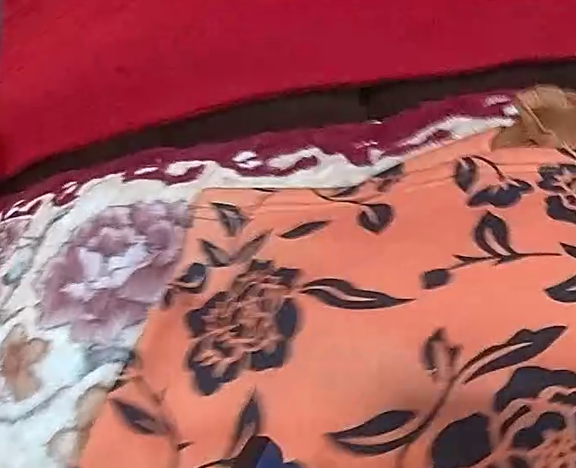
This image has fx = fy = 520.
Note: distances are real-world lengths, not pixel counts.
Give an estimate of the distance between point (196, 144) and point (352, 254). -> Just about 0.325 m.
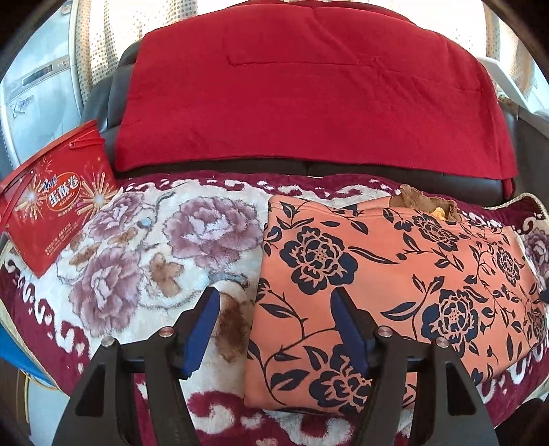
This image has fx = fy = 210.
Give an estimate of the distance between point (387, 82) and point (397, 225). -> Just about 0.367 m.
